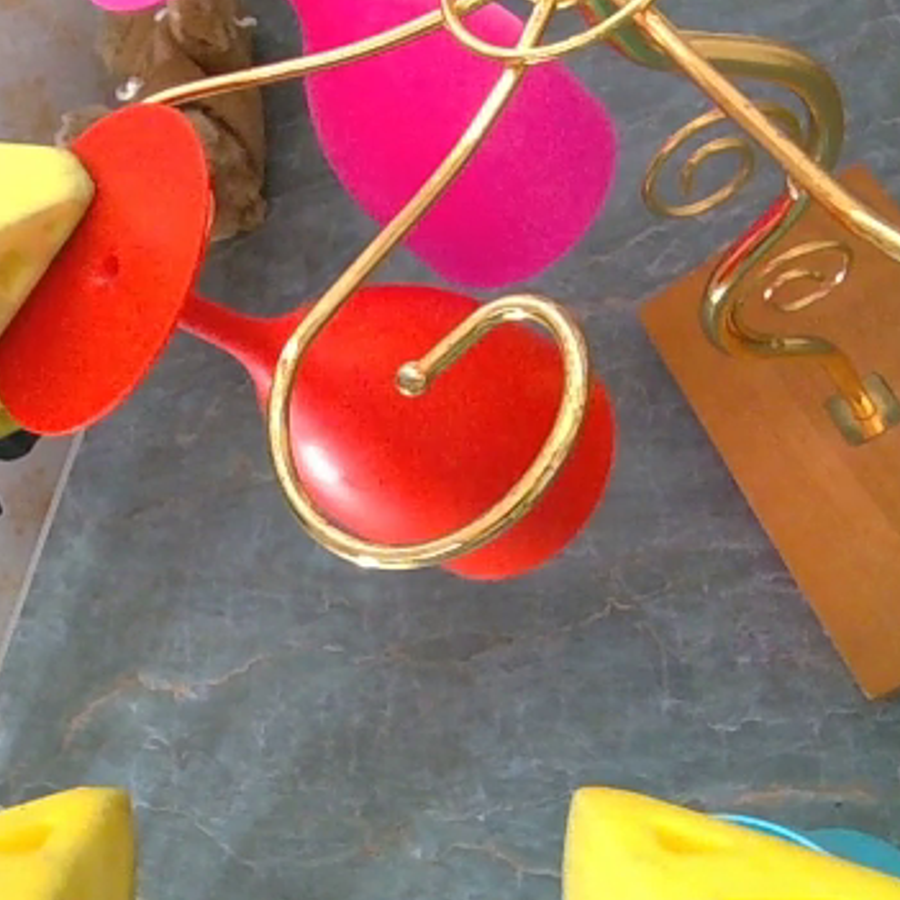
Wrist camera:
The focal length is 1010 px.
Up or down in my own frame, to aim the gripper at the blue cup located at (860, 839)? down
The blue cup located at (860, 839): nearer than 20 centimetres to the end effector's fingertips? no
